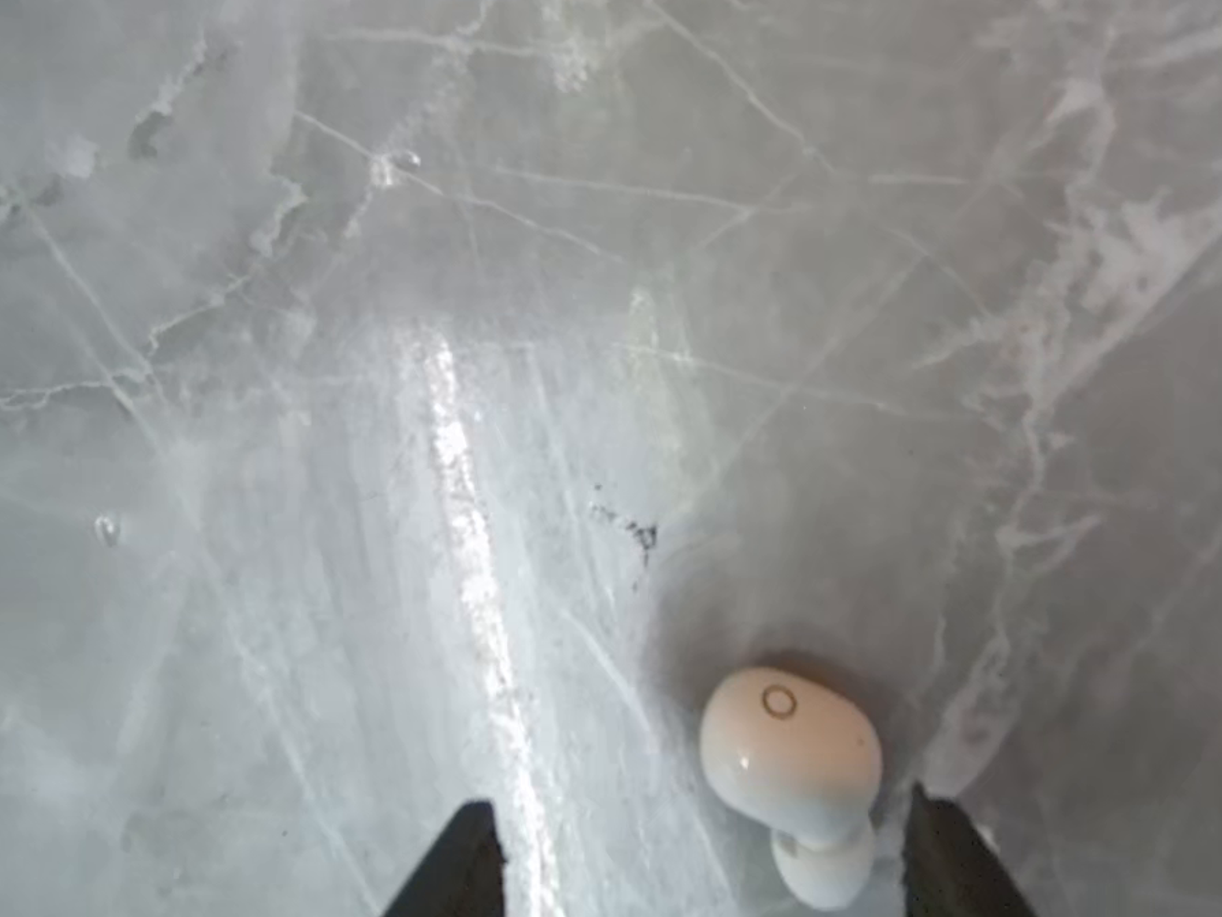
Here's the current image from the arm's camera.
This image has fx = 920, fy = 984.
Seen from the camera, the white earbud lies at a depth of 10 cm.
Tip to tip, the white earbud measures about 3 cm.
